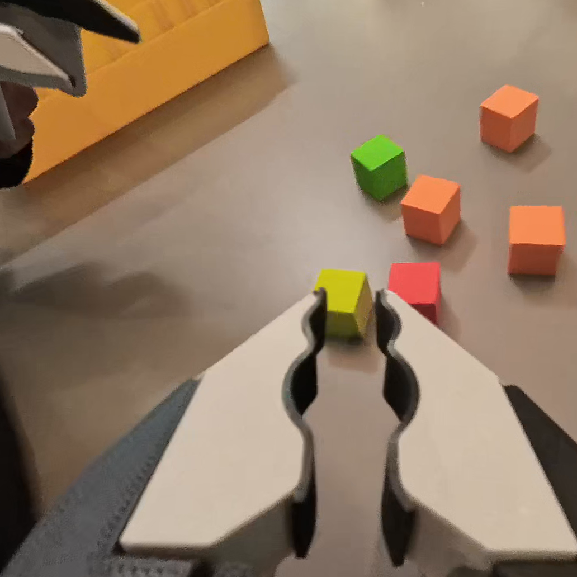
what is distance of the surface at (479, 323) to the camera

8.7 in

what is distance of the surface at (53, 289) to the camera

13.7 in

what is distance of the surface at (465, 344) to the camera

8.5 in

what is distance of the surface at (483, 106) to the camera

11.0 in

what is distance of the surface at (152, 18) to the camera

16.1 in

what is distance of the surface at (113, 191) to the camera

15.7 in

